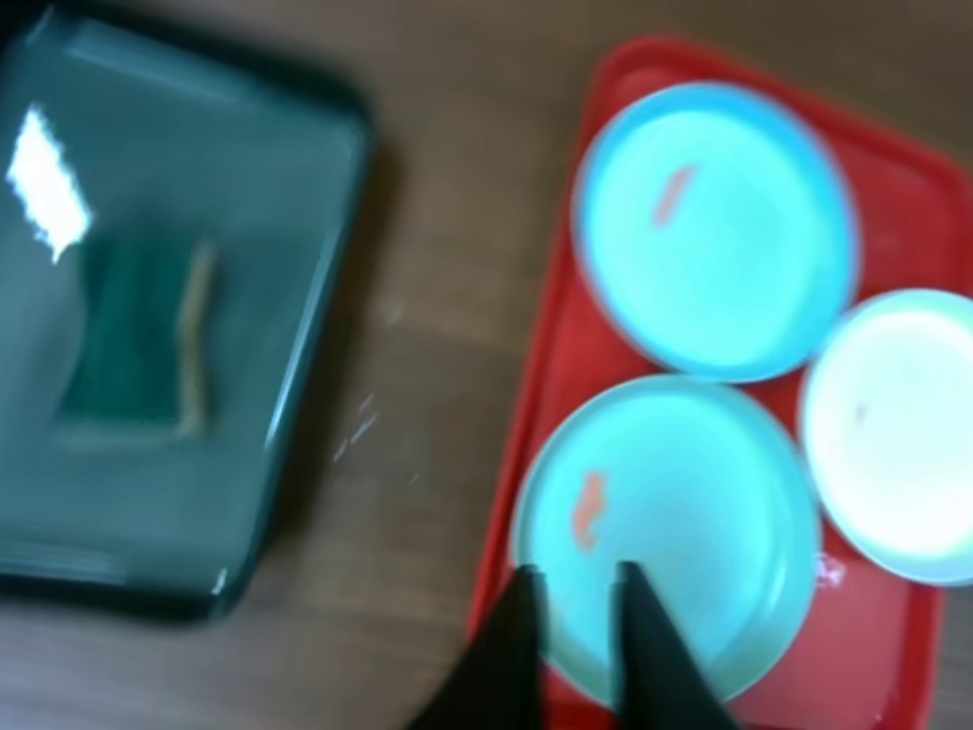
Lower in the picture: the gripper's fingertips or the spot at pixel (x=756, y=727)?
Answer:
The spot at pixel (x=756, y=727) is lower in the picture.
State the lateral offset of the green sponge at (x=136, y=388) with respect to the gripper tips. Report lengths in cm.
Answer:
Approximately 19.5 centimeters left.
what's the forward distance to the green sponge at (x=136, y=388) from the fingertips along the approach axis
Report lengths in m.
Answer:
Estimated 0.183 meters.
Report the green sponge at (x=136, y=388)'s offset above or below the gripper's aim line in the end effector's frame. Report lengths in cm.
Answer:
It's 6.3 centimeters down.
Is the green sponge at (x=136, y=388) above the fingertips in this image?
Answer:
Yes.
